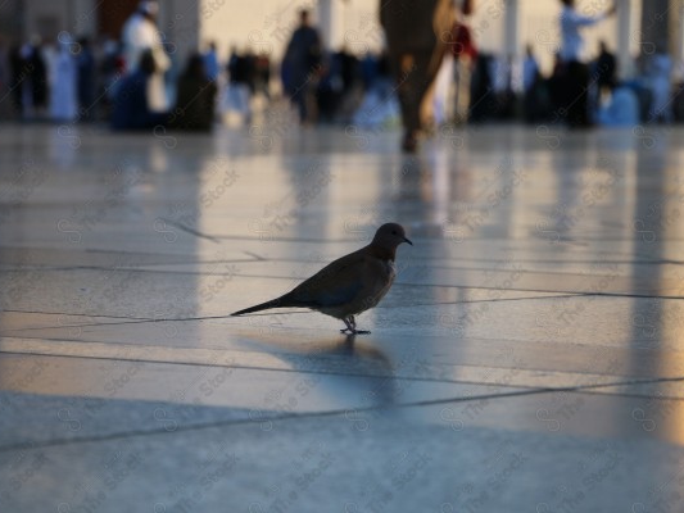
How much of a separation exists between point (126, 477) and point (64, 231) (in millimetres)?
5506

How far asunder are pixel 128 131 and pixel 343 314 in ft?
68.5

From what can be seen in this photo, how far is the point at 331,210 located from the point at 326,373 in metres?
5.54

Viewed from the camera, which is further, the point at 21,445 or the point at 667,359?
the point at 667,359

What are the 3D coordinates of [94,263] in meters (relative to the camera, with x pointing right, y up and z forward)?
(-1.02, -0.03, 7.15)

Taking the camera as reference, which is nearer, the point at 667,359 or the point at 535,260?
the point at 667,359

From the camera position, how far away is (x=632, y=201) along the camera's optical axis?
1117cm

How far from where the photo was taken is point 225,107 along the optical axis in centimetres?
3782

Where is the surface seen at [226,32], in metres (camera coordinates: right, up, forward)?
(-3.04, 5.90, 45.57)

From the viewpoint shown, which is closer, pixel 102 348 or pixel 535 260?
pixel 102 348

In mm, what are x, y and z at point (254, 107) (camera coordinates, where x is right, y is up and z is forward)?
(-2201, 3770, 43629)

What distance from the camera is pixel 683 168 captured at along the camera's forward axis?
609 inches

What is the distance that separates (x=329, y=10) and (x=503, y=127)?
17617mm

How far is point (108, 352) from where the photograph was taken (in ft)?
15.8

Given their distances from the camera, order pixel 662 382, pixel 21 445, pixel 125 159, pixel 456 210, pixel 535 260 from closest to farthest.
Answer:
pixel 21 445, pixel 662 382, pixel 535 260, pixel 456 210, pixel 125 159

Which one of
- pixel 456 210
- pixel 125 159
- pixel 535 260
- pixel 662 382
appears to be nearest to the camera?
pixel 662 382

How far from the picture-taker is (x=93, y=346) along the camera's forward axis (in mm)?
4904

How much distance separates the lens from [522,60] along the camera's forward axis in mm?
39711

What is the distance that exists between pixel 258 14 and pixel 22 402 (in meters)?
42.0

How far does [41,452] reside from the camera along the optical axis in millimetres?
3509

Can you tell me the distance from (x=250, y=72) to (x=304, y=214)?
2882 cm

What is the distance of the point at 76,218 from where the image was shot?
30.8 ft

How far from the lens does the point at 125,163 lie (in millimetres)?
15636
